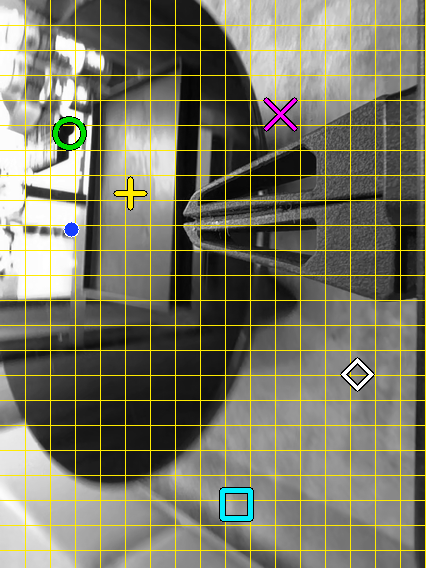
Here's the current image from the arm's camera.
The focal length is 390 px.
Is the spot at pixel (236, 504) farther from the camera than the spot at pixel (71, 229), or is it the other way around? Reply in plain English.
Looks like the spot at pixel (236, 504).
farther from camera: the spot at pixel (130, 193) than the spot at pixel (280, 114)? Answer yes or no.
No.
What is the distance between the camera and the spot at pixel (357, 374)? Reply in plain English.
The camera is 83.7 cm from the spot at pixel (357, 374).
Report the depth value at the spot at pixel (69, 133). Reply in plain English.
I'd estimate 78.9 cm.
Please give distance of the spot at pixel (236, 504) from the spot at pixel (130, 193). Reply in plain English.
Around 90.0 cm.
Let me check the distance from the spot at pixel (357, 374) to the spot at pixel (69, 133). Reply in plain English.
Best guess: 79.6 cm.
